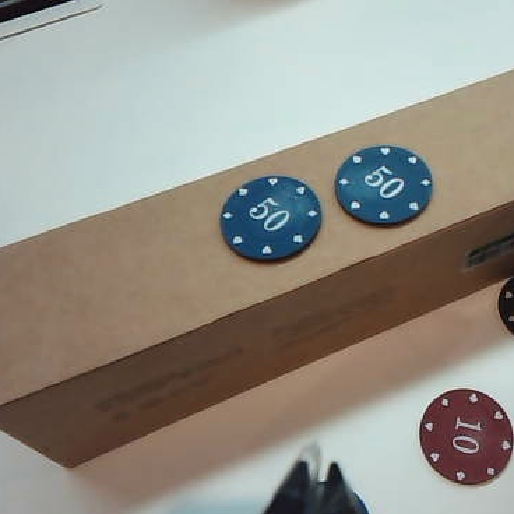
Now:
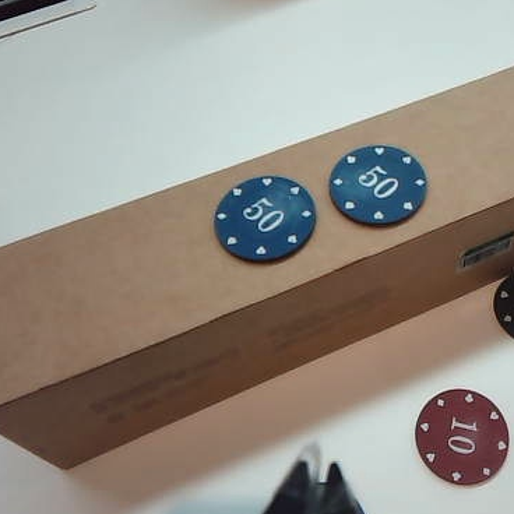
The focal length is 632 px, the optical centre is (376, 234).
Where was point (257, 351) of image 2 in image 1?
[262, 350]
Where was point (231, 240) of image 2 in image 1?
[236, 240]
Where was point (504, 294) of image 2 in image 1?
[509, 294]
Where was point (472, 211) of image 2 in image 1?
[478, 211]
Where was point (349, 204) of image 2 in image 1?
[355, 204]
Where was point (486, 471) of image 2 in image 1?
[491, 471]
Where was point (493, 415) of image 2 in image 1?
[497, 415]
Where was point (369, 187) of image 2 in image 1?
[375, 187]
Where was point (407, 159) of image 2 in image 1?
[412, 160]
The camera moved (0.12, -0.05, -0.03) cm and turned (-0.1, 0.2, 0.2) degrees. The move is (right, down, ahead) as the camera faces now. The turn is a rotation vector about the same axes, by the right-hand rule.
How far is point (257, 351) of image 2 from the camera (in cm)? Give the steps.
Same point in image 1: (262, 350)
Lens distortion: small
Without the rotation = (262, 350) rotated by (0.1, -0.2, -0.2) degrees = (260, 349)
Disparity in x = 260 - 257 = 3 px, too small to triangulate
Depth ~ 25.4 cm
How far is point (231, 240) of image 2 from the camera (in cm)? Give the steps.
Same point in image 1: (236, 240)
Lens distortion: small
Without the rotation = (236, 240) rotated by (0.1, -0.2, -0.2) degrees = (234, 239)
Disparity in x = 234 - 231 = 3 px, too small to triangulate
Depth ~ 23.6 cm
